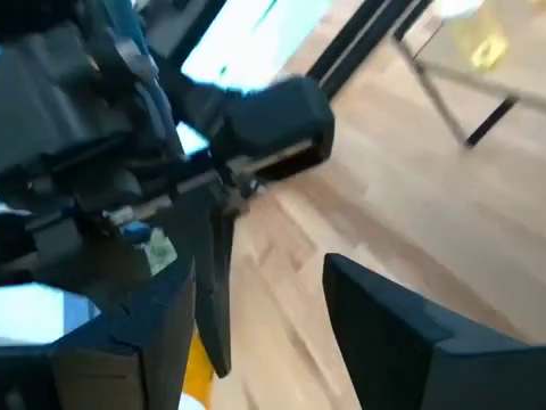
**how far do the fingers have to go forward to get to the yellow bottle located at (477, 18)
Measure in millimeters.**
About 212 mm.

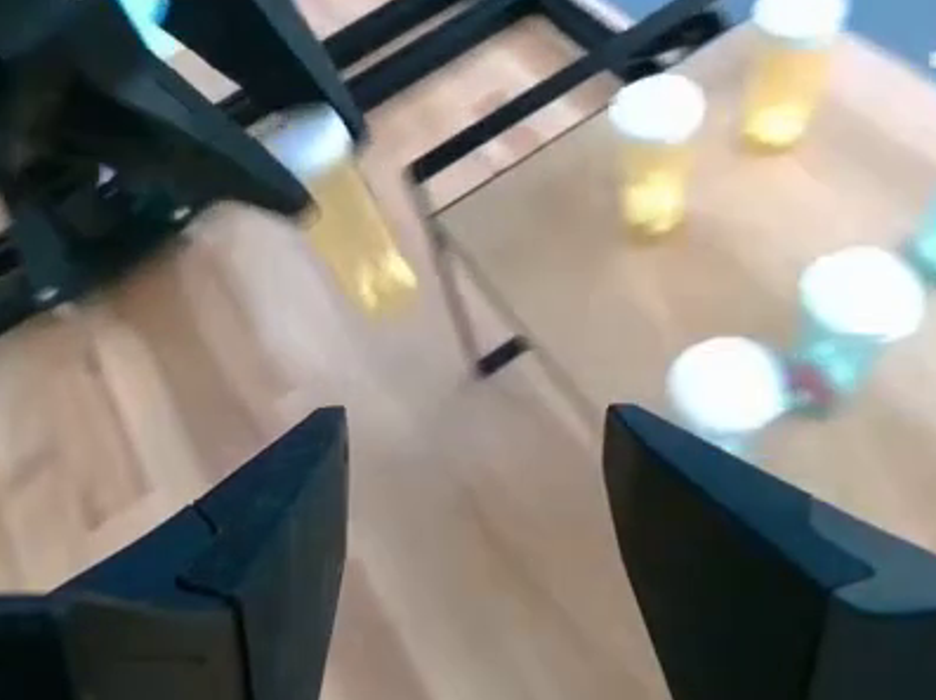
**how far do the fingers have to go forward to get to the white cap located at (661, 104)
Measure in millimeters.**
About 163 mm.

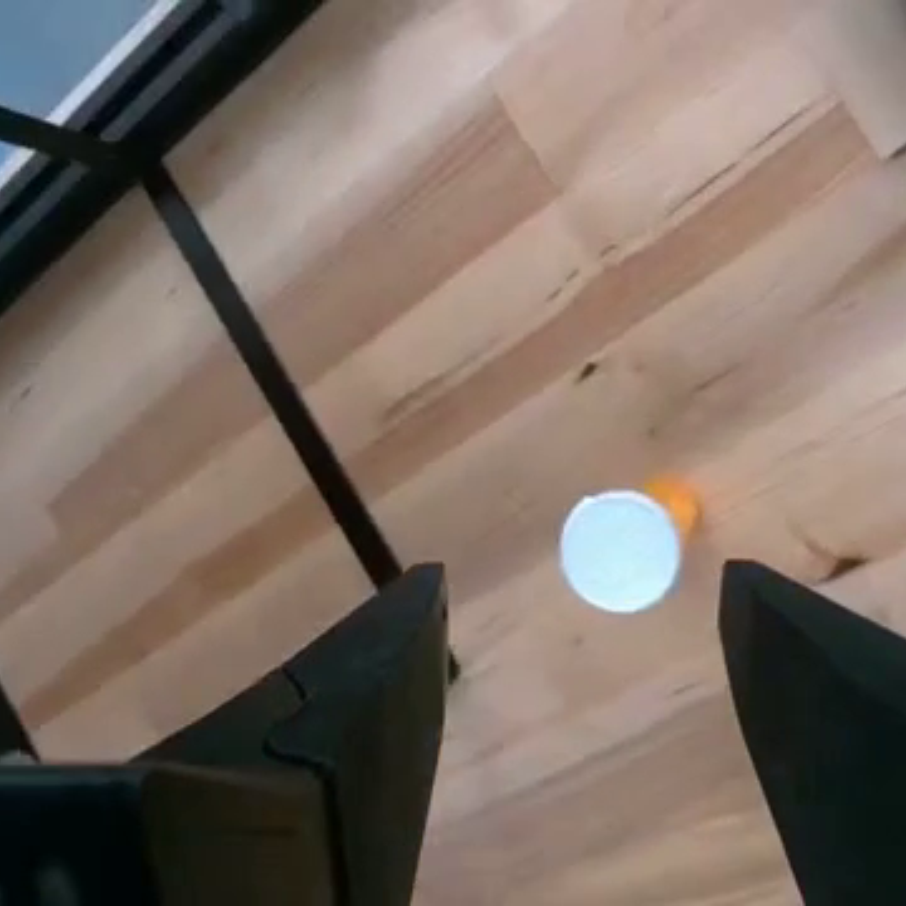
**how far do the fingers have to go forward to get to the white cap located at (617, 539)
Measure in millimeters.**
About 66 mm.

